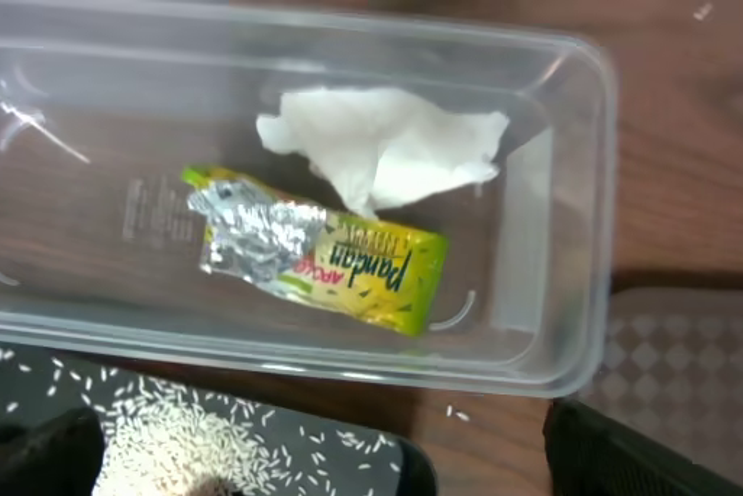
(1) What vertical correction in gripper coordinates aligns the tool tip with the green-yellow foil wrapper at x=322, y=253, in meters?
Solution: 0.032 meters down.
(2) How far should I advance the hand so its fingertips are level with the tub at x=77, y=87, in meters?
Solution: 0.202 meters.
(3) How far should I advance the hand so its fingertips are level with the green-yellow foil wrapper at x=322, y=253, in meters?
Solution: 0.153 meters.
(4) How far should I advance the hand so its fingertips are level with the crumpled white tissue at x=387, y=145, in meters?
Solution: 0.144 meters.
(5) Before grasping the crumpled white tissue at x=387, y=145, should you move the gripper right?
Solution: Yep.
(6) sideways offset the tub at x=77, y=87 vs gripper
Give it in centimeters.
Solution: 13.7 centimeters left.
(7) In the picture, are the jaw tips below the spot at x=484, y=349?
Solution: Yep.
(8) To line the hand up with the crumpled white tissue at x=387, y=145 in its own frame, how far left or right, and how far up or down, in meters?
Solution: 0.028 meters right and 0.026 meters up.
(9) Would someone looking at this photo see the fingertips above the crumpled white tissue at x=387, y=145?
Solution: Nope.
